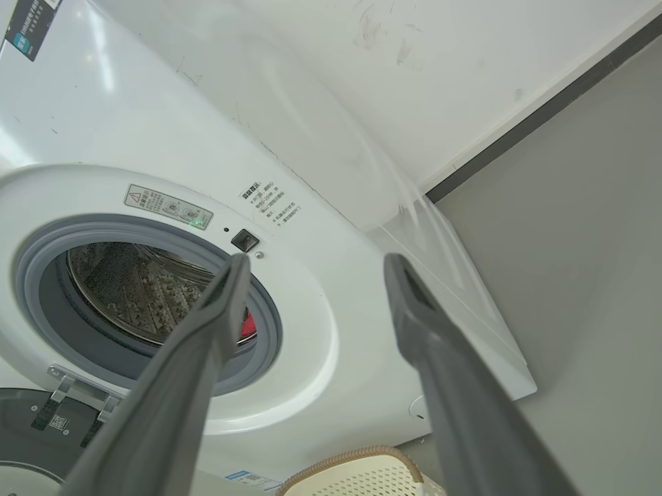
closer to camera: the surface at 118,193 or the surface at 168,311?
surface at 118,193
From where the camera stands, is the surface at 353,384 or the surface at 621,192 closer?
surface at 353,384
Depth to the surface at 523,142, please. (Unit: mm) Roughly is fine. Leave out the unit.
869
